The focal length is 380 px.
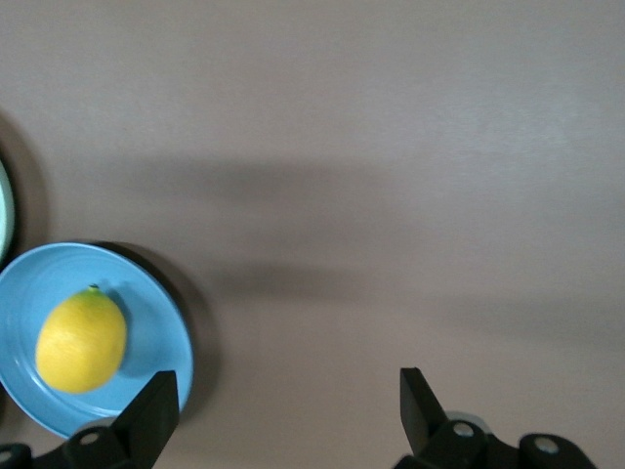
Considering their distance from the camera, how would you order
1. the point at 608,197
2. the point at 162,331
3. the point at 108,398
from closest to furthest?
the point at 608,197 < the point at 162,331 < the point at 108,398

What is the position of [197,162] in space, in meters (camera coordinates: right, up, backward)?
(-0.098, 0.061, -0.315)

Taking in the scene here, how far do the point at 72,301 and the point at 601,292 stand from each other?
0.423 metres

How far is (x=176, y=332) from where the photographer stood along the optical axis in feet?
1.110

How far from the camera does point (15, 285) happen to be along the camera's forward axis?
345 mm

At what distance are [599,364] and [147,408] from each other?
34.1 centimetres

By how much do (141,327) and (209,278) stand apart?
83mm

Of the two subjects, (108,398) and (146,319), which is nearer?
(146,319)

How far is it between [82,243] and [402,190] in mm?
269

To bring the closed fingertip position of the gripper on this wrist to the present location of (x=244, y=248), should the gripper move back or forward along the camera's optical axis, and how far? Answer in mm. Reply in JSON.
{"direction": "forward", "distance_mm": 161}

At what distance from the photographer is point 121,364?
1.180ft

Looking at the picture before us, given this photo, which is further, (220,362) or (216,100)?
(220,362)

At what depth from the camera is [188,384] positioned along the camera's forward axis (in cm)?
33.3

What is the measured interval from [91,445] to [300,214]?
0.230 metres

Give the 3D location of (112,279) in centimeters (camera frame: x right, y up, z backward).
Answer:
(-18.4, -4.0, -34.2)

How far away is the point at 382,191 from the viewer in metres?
0.299

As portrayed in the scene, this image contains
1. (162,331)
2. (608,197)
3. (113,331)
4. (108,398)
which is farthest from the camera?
(108,398)

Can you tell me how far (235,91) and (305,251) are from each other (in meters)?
0.140

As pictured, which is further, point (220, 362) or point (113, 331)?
point (220, 362)

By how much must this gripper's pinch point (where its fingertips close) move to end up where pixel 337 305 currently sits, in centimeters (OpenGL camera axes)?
(3.0, 0.1, -16.0)

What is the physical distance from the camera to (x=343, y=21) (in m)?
0.278

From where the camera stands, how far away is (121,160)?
324 mm

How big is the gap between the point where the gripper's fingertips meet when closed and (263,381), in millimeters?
203

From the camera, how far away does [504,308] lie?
30.5 cm

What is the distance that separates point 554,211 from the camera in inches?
11.21

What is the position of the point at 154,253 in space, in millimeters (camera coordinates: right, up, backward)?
(-143, -16, -337)

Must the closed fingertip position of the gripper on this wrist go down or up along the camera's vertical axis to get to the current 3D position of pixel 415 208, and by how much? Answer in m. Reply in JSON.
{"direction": "up", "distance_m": 0.081}
